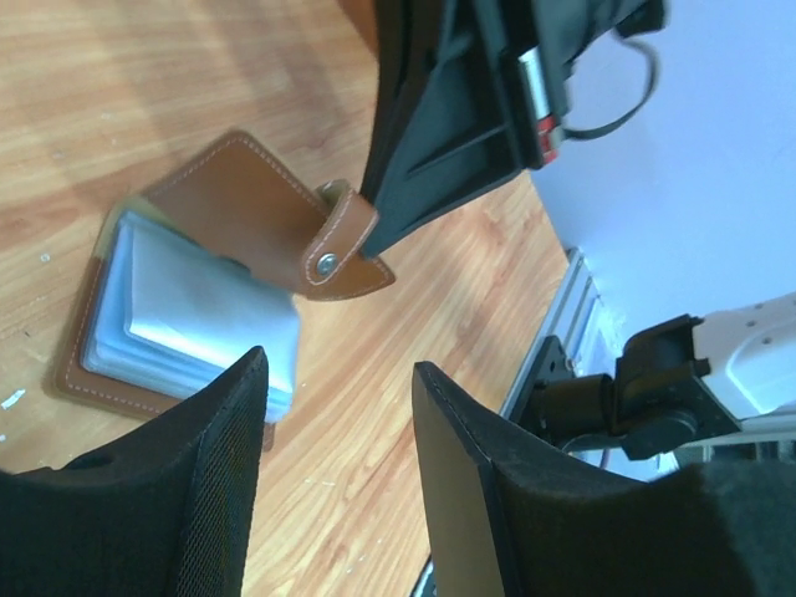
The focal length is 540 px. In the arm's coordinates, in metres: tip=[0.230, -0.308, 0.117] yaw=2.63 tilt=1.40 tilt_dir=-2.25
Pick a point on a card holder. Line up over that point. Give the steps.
Card holder: at (287, 229)
Going straight down, the gripper lands at: (153, 428)
Error right in the image ~ 0.009 m
Error up in the image ~ 0.070 m
Image right, in the arm's axes = (cos(yaw), sin(yaw)) = (cos(2.63), sin(2.63)) = (-0.872, 0.490)
Image up, in the arm's axes = (-sin(yaw), cos(yaw)) = (-0.490, -0.872)
Move = error right * image right + error up * image up = 0.009 * (-0.872, 0.490) + 0.070 * (-0.490, -0.872) = (-0.042, -0.057) m
New position = tip + move = (0.230, -0.308) + (-0.042, -0.057) = (0.188, -0.365) m
Length of the move = sqrt((-0.042)**2 + (-0.057)**2) = 0.071 m
Lined up before the move (within 0.02 m)? 0.071 >= 0.02, so no
